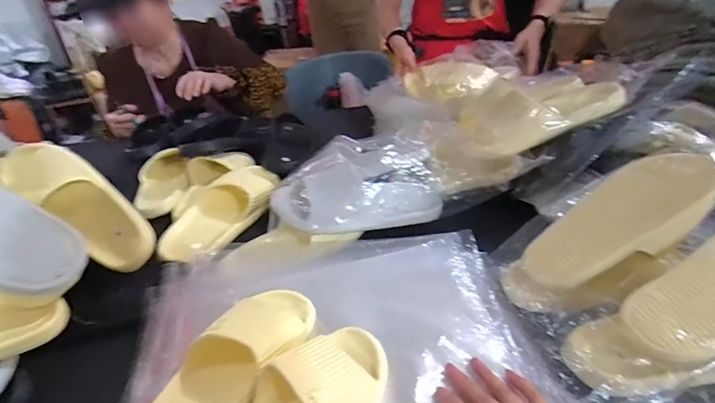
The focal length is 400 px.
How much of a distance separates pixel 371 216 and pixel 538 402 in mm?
304

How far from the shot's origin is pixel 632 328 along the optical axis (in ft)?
1.351

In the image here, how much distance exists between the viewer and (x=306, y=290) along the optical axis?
0.531m

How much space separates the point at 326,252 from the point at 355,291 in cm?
8.4

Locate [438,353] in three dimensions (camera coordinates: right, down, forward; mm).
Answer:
(92, 172, 457)

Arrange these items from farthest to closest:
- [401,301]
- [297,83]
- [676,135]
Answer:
[297,83], [676,135], [401,301]

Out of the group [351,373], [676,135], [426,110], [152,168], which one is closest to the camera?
[351,373]

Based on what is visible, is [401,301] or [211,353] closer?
[211,353]

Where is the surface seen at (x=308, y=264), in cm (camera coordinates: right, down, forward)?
(-6.8, 8.8, 56.1)

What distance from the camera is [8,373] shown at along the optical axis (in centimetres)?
43.9

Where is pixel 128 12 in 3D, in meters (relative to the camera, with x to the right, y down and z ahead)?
(-0.583, -0.481, 1.024)

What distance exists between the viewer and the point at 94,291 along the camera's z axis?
1.712 ft

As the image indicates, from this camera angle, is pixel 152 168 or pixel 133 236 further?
pixel 152 168

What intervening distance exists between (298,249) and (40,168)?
36.0 cm

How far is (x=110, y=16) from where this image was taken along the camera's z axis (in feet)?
3.400

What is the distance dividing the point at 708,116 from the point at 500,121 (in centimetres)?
28.1

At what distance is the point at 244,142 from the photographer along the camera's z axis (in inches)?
33.30

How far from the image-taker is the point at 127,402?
44.2 cm

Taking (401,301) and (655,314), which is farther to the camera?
(401,301)

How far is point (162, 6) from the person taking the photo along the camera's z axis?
3.516ft

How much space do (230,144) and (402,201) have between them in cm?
42.2

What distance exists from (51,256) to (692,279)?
697mm

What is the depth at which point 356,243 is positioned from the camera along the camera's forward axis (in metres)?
0.582
